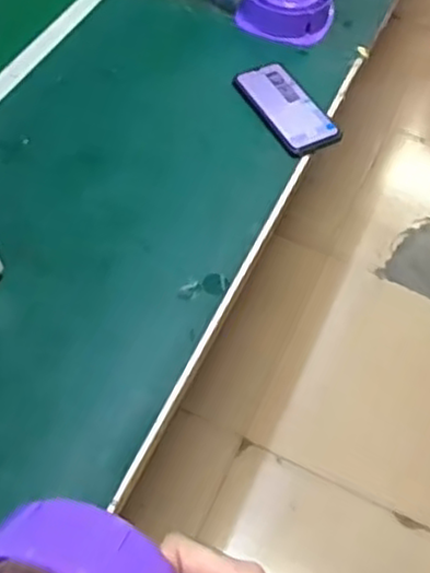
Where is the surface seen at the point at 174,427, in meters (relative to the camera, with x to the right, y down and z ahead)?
(-0.082, 0.281, 1.531)

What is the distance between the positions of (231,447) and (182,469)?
10.7 cm

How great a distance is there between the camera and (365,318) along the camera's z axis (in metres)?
1.791

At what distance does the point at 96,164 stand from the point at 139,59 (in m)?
0.191

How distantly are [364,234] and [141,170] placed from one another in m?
1.105

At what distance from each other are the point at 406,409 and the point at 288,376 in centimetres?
26.5

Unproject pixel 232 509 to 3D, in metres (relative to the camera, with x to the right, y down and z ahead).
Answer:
(0.034, 0.434, 1.513)

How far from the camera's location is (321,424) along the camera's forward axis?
1611mm

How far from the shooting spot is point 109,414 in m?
0.740

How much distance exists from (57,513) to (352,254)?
156.9cm

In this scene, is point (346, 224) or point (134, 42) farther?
point (346, 224)

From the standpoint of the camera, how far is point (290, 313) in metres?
1.753

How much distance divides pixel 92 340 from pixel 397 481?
3.123 feet

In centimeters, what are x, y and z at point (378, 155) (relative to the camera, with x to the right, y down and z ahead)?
(45.1, -36.1, 201.2)

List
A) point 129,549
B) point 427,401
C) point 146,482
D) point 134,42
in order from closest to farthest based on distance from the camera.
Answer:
point 129,549
point 134,42
point 146,482
point 427,401

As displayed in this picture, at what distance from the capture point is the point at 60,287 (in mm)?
800

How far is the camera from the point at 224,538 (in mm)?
1495

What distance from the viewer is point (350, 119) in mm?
2043

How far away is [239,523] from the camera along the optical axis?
1.508m

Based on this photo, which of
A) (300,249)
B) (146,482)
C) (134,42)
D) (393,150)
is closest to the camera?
(134,42)

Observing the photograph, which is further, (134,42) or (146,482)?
(146,482)

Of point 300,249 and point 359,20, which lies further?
point 300,249

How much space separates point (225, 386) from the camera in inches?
62.81
